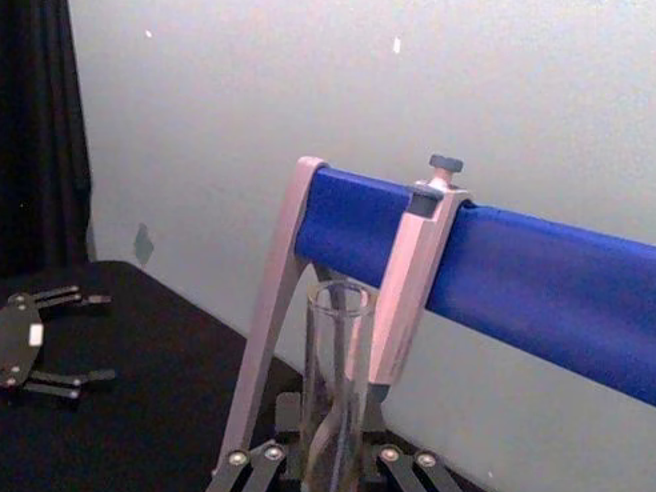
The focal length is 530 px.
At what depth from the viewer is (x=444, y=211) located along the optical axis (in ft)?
0.960

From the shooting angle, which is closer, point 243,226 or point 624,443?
point 624,443

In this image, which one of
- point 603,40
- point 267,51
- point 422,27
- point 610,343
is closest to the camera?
point 610,343

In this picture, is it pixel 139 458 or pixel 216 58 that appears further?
pixel 216 58

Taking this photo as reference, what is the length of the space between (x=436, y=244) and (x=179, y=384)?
384 mm

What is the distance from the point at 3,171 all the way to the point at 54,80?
0.592ft

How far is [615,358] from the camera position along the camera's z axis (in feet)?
0.810

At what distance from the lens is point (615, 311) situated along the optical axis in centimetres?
24.8

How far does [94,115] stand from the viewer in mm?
884

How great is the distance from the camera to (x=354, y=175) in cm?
37.2

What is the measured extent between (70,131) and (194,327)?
1.539ft

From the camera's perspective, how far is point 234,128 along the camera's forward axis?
0.623 m

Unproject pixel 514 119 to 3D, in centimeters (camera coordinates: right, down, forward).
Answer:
(13.6, -9.3, 39.1)

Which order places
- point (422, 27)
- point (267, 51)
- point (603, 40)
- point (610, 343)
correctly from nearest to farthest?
point (610, 343) → point (603, 40) → point (422, 27) → point (267, 51)

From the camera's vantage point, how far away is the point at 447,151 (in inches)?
17.05

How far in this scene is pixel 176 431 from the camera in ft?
1.620

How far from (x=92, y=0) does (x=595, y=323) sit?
33.84 inches

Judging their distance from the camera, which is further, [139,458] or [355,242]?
[139,458]

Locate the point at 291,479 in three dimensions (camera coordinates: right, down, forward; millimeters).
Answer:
(-9, 59, 133)

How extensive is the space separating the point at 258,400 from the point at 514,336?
0.221 metres

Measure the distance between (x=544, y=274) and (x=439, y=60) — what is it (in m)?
0.222

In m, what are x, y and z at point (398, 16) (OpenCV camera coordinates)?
(0.058, -0.192, 0.440)

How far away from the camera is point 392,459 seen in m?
0.136
